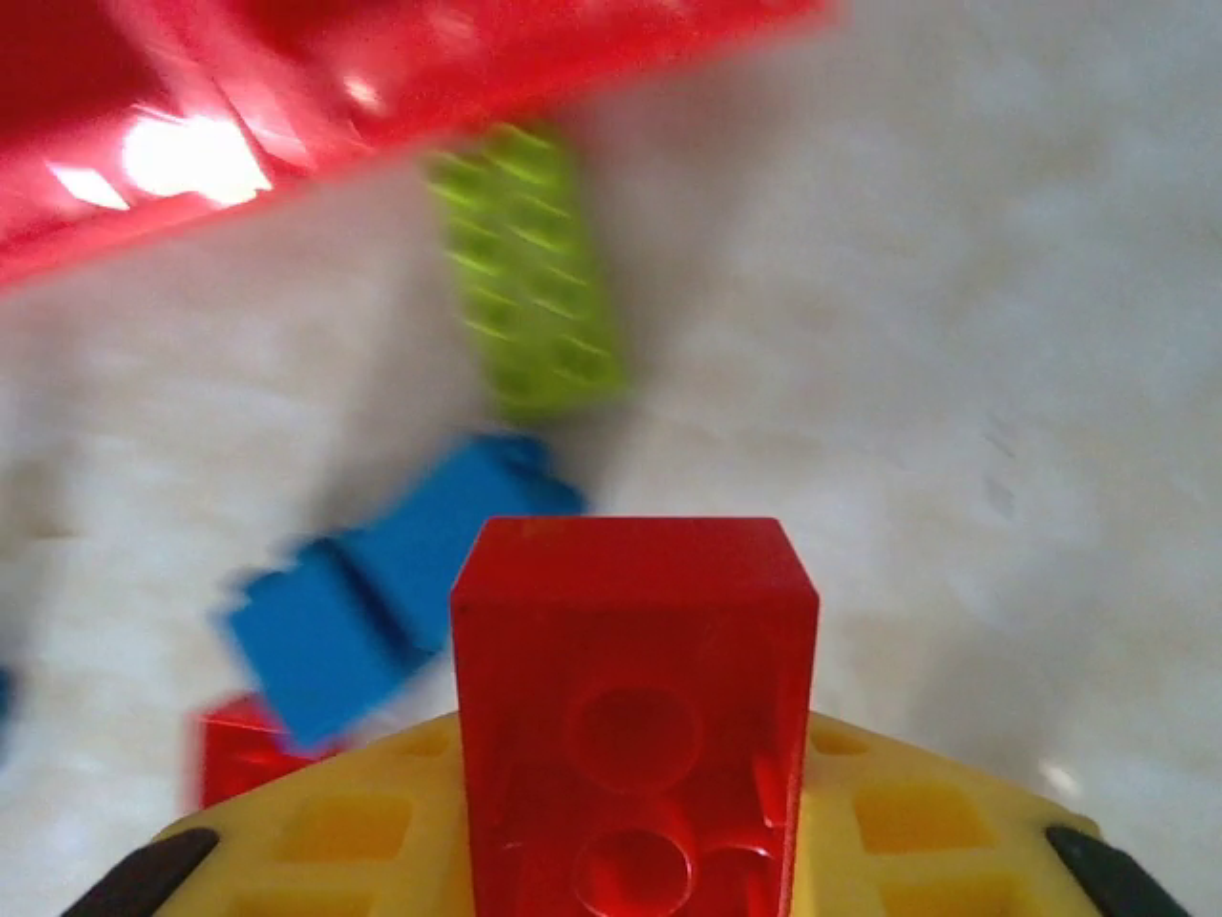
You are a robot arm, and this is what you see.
Give me the width of the yellow-green lego at pixel (x=526, y=268), please.
A. 5.0 centimeters
B. 3.2 centimeters
B
Longest side of the yellow-green lego at pixel (x=526, y=268) — how long?
A. 10.5 centimeters
B. 6.5 centimeters
B
Between the red lego at pixel (x=634, y=688) and the blue lego at pixel (x=392, y=583), which is further from where the shot was taken?
A. the red lego
B. the blue lego
B
